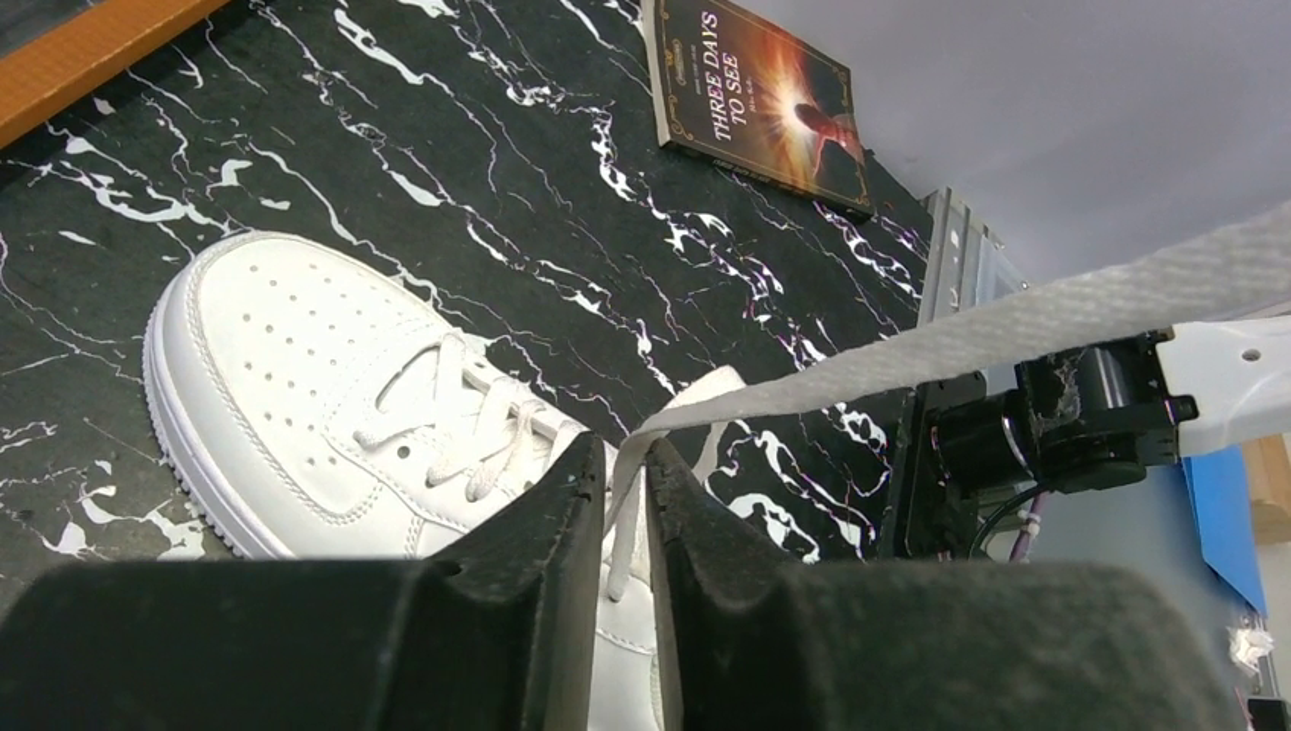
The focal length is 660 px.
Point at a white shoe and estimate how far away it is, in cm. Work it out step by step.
Location: (352, 437)
Edges: (226, 542), (421, 301)
Size in the image = sqrt((421 - 226)**2 + (542 - 301)**2) = 310 px
Real size ~ 10.3 cm
Distance = focal length * real size / size in the image = 660 * 10.3 / 310 = 21.9 cm
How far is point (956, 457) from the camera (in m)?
0.45
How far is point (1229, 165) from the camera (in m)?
0.54
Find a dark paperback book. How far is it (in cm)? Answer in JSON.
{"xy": [755, 110], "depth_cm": 48.9}
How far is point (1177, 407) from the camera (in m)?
0.34
